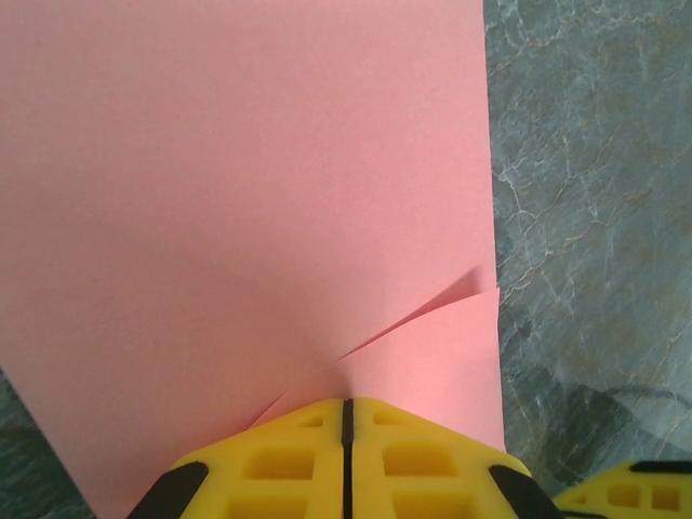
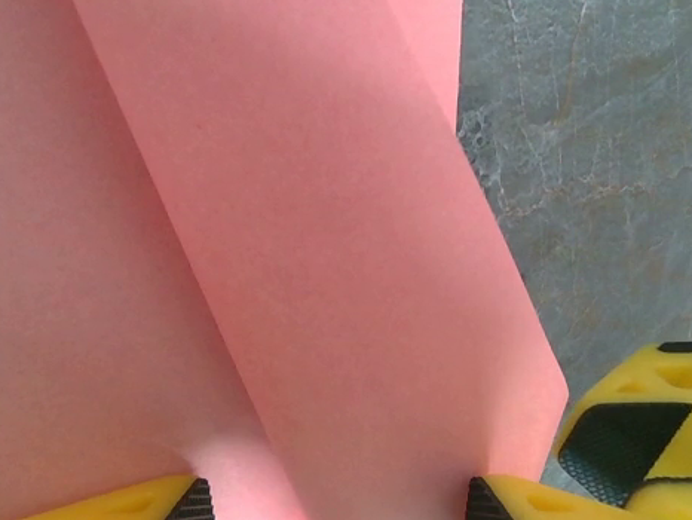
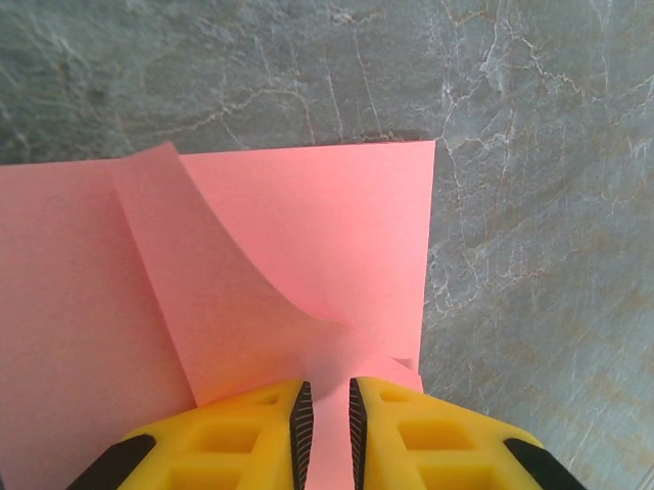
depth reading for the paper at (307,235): 3.3 inches.
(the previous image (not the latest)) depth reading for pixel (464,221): 4.0 inches.
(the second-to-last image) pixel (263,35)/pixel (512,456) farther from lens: Pixel (512,456).
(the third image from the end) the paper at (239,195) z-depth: 2.8 inches.
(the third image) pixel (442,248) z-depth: 4.5 inches.
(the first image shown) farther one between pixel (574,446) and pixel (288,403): Pixel (574,446).
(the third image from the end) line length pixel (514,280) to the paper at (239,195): 3.3 inches.
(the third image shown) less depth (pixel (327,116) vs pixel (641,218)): Pixel (327,116).
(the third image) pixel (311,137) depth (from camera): 3.1 inches.
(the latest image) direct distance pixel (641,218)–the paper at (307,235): 9.1 inches.
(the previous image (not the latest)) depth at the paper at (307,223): 3.4 inches.
